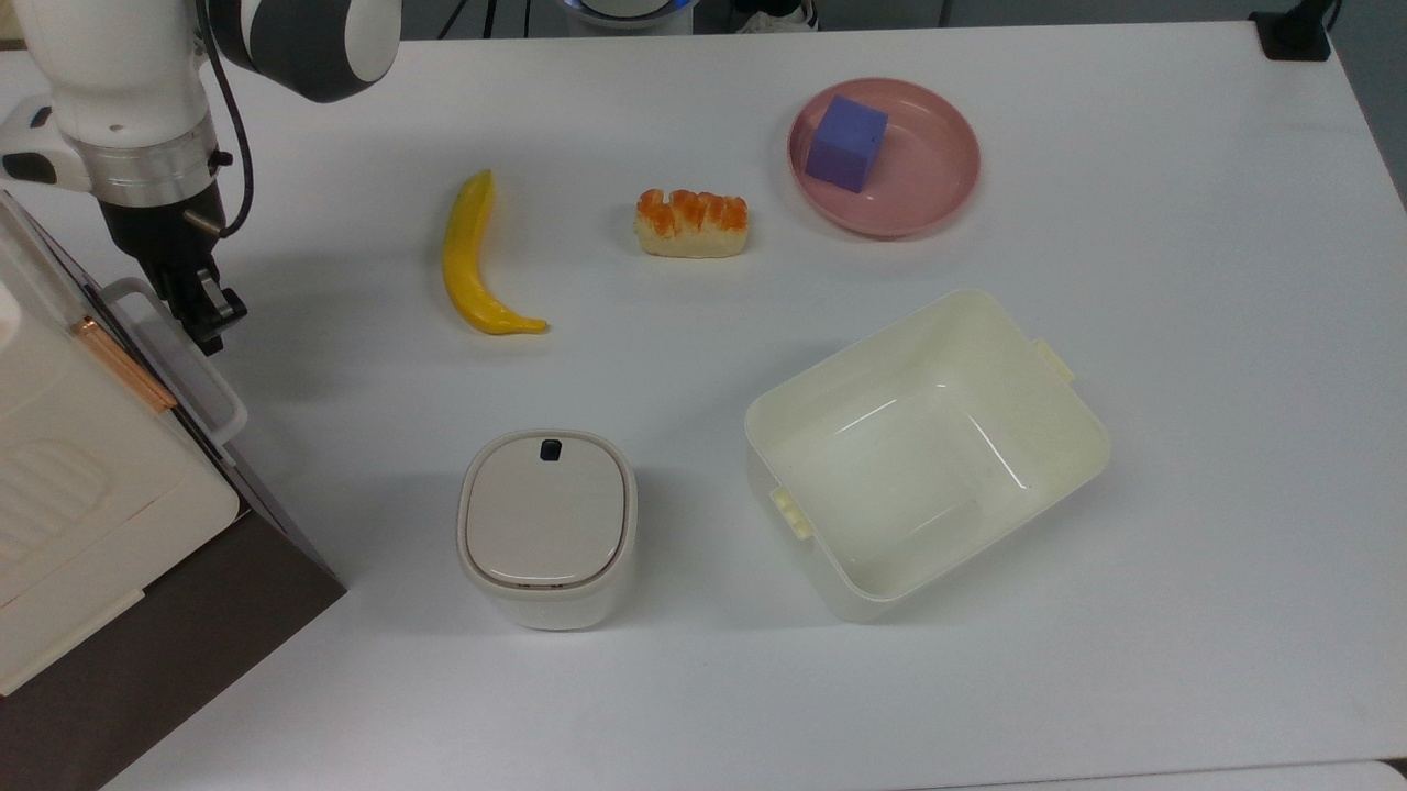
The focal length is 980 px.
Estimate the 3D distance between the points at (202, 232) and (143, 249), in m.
0.038
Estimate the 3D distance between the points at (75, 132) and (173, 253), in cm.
10.3
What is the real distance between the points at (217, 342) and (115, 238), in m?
0.132
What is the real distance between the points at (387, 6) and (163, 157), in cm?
16.6
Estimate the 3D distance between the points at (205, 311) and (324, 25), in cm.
24.3
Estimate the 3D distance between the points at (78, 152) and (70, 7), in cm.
10.4
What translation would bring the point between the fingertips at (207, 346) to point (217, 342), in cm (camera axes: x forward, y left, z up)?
-1.4, -1.5, 0.3
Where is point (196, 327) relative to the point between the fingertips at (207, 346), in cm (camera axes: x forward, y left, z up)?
-5.4, -1.9, 1.1
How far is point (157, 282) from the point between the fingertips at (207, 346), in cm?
7.9
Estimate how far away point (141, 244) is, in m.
0.653
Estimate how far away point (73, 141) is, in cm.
58.5
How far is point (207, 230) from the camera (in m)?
0.670
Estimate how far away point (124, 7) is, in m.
0.528
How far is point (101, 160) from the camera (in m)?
0.591
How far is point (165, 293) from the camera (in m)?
0.730
